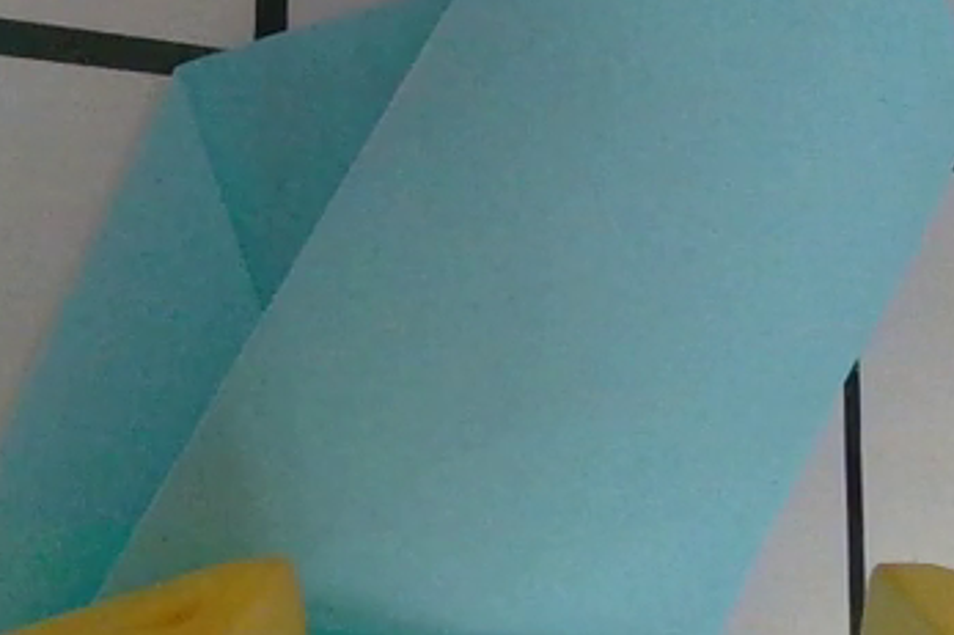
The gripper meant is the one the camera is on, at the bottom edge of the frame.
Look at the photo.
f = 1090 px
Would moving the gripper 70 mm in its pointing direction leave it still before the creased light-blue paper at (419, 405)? No
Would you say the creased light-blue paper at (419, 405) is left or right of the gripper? It's left for the creased light-blue paper at (419, 405).
